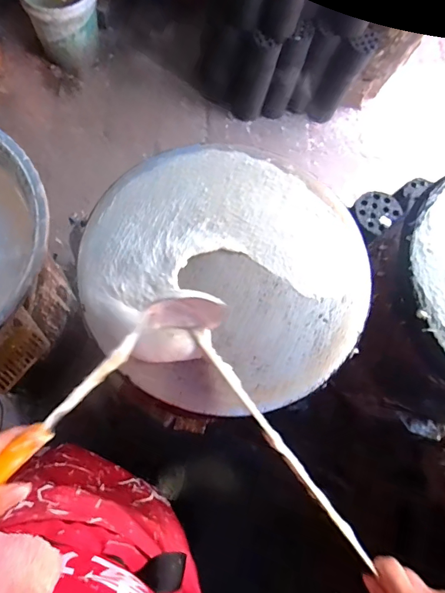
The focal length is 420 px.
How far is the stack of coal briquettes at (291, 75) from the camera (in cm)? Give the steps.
Opposite edges: (306, 19), (270, 118)
True size ~ 36.2 cm
Size in pixels = sqrt((306 - 270)**2 + (118 - 19)**2) = 105 px
Distance = focal length * true size / size in pixels = 420 * 36.2 / 105 = 144.8 cm
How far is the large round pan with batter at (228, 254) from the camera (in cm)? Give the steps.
Opposite edges: (77, 280), (371, 280)
True size ~ 38.3 cm
Size in pixels = 371 - 77 = 294 px
Distance = focal length * true size / size in pixels = 420 * 38.3 / 294 = 54.7 cm
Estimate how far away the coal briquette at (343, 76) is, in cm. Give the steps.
Opposite edges: (370, 29), (309, 118)
True size ~ 37.4 cm
Size in pixels = sqrt((370 - 309)**2 + (118 - 29)**2) = 108 px
Distance = focal length * true size / size in pixels = 420 * 37.4 / 108 = 145.4 cm
